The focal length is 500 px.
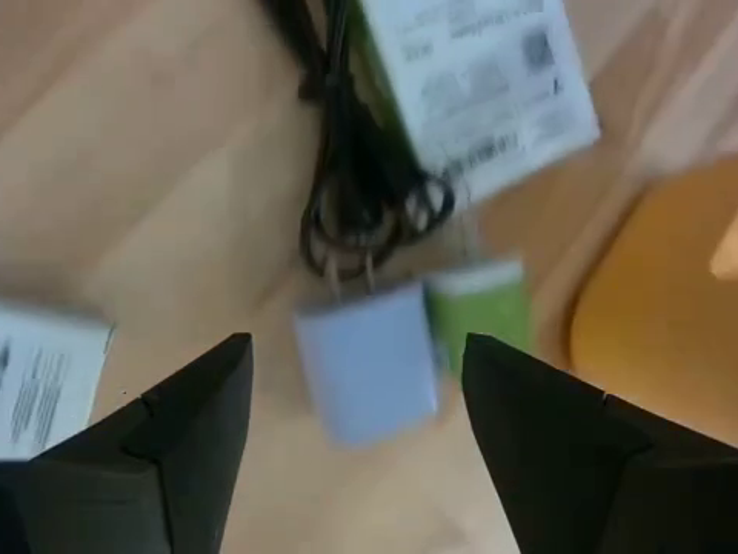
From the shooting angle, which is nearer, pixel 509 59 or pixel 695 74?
pixel 509 59

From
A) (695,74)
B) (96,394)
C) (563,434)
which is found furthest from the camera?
(695,74)

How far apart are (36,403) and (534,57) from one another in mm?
204

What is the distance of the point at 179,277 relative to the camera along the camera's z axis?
15.9cm

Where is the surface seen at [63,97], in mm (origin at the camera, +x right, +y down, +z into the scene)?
(-93, -55, 143)

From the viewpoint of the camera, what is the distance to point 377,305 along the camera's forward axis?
6.47 inches

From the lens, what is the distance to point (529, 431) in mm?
83

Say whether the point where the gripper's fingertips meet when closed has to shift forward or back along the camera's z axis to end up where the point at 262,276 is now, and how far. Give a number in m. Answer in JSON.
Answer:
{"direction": "forward", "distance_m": 0.063}

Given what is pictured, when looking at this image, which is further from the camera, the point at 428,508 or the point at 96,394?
the point at 428,508

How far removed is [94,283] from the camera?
147 millimetres

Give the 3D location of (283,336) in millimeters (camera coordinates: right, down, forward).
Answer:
(-31, 21, 176)

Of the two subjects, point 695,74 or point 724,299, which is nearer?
point 724,299

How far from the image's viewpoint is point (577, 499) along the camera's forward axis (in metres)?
0.071

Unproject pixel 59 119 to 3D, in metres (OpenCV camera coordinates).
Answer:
(-0.094, -0.048, 0.142)

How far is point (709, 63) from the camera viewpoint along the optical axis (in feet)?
0.916

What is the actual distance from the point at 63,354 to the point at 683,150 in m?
0.296

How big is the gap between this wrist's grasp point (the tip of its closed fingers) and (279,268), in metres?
0.076

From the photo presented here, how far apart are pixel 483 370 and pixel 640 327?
12.0 centimetres

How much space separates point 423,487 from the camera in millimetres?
203

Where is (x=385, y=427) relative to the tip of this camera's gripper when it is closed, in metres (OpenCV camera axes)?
(0.005, 0.031, 0.056)

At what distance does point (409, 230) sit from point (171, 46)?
100 mm

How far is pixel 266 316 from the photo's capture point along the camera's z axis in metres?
0.173

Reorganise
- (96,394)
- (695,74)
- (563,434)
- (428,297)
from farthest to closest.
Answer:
1. (695,74)
2. (428,297)
3. (96,394)
4. (563,434)

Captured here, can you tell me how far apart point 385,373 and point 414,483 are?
63 millimetres

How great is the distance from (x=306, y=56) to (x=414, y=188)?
0.059 meters

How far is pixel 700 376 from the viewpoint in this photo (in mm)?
161

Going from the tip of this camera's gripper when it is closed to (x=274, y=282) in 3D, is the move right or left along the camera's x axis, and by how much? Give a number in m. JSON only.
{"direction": "left", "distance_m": 0.034}
